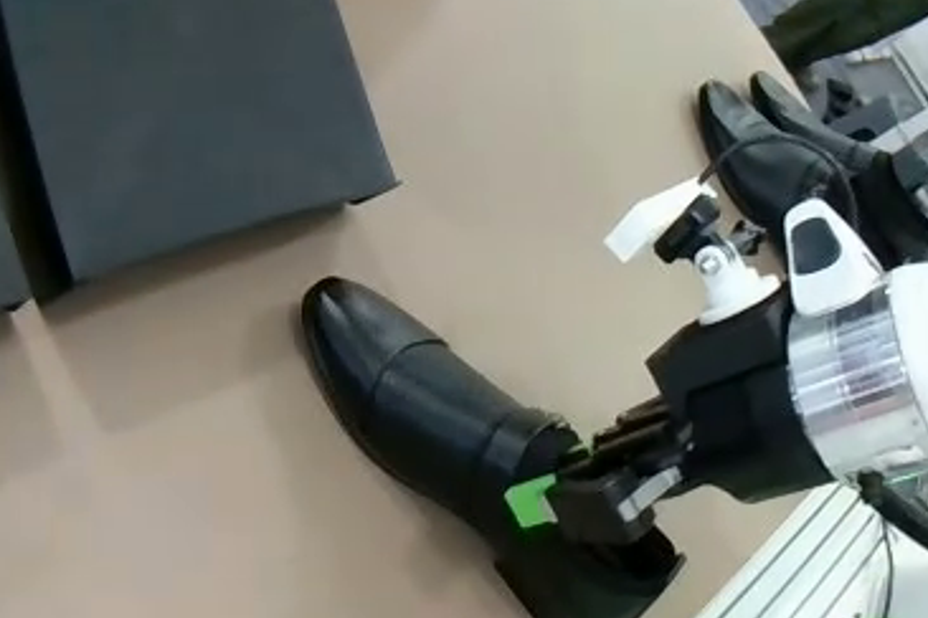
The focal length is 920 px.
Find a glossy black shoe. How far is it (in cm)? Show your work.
Position in the image: (412, 406)
Edges: (310, 289), (643, 612)
Apparent span = sqrt((643 - 310)**2 + (612 - 289)**2) = 464 px
Physical span ~ 27.1 cm
Distance = focal length * physical span / apparent span = 920 * 27.1 / 464 = 53.7 cm
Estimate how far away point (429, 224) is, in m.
0.628
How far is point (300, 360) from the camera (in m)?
0.531
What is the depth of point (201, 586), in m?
0.448
